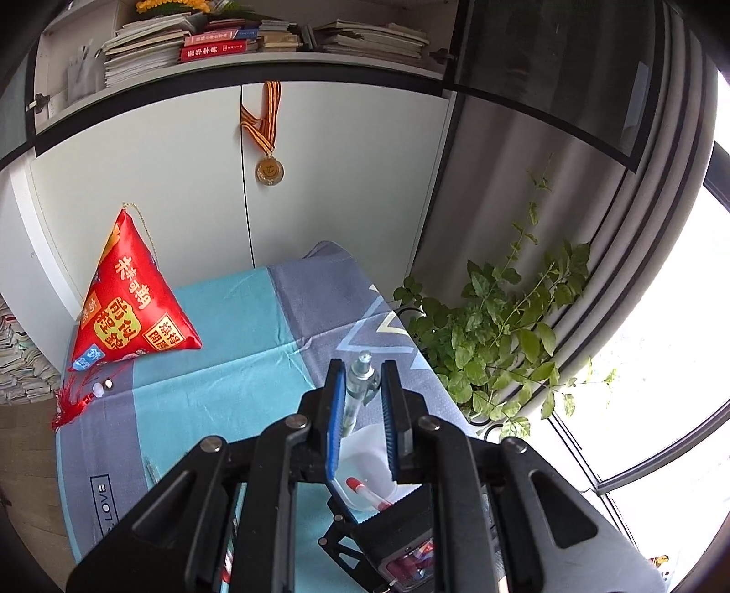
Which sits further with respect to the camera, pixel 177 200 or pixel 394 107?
pixel 394 107

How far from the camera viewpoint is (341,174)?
24.54 inches

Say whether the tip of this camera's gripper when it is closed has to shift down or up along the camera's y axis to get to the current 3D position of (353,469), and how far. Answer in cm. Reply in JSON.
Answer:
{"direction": "down", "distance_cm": 14.9}

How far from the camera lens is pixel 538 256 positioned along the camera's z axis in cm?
56.1

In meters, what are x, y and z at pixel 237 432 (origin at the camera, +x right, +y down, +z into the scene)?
(-0.147, 0.153, 0.268)

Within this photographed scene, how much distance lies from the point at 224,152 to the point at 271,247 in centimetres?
27.9

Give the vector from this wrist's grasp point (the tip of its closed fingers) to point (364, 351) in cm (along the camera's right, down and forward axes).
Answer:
(-0.2, 3.7, 24.4)

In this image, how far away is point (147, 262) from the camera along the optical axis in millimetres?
270

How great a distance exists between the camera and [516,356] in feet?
2.033

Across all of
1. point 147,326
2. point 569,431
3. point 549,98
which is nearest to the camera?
point 147,326

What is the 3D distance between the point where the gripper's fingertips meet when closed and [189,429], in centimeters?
26.9

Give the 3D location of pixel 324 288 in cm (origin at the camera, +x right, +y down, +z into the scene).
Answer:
(-6.8, -1.7, 44.9)

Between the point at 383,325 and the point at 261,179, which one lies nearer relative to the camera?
the point at 383,325

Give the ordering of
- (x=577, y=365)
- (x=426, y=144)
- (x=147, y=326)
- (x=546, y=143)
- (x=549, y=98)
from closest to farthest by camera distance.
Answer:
1. (x=147, y=326)
2. (x=549, y=98)
3. (x=546, y=143)
4. (x=577, y=365)
5. (x=426, y=144)

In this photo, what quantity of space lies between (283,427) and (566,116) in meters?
0.650

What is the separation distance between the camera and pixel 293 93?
43.3 cm

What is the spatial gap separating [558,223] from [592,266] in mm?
129

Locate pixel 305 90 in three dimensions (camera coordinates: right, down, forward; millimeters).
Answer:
(-123, -418, 439)

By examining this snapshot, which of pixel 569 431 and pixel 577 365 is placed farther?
pixel 569 431

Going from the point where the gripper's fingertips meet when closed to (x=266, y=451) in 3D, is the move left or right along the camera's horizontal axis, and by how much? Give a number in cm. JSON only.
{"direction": "left", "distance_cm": 2.7}

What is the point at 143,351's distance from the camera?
274mm

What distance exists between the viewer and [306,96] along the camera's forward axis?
448 mm

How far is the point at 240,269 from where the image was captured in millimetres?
669

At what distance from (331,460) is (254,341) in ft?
1.061

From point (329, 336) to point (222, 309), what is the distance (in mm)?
172

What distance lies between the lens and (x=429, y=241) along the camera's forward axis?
934mm

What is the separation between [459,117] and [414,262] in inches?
21.36
